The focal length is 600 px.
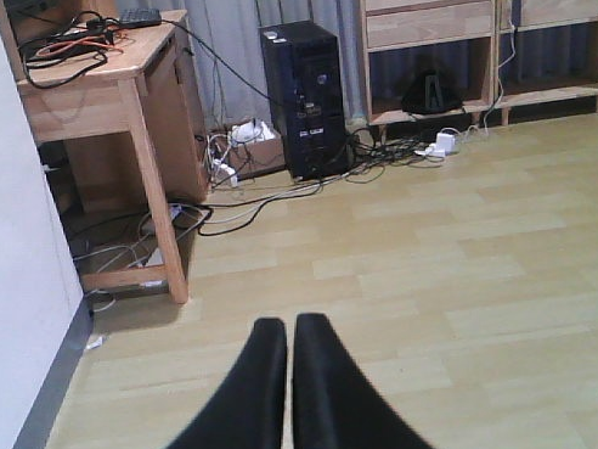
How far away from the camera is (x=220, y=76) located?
2875 millimetres

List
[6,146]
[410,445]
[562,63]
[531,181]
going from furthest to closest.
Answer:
1. [562,63]
2. [531,181]
3. [6,146]
4. [410,445]

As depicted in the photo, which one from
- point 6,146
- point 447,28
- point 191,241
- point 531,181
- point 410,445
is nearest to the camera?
point 410,445

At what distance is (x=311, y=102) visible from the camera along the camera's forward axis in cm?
251.2

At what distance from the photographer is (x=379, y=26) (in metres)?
2.702

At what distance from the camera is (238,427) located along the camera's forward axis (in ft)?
0.275

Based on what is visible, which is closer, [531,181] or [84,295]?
[84,295]

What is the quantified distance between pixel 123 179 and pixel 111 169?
57 mm

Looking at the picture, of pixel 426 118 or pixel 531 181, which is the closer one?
pixel 531 181

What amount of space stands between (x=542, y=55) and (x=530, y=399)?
7.720ft

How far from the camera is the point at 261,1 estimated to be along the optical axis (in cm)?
272.9

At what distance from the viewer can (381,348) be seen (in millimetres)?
1589

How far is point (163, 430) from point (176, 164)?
3.832 ft

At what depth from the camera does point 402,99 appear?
9.853 feet

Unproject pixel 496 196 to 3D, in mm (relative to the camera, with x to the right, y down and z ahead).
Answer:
(753, -107, 2308)

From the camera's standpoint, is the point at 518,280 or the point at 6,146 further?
the point at 518,280

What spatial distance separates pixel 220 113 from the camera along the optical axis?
2895 mm

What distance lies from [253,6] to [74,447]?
206.8cm

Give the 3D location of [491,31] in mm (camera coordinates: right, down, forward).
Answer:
(875, -879, 2735)

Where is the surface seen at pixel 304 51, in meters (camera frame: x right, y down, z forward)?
(0.023, -0.696, 2.405)

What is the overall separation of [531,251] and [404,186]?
674 mm

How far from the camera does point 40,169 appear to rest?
144.3cm

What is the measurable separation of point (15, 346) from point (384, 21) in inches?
82.63
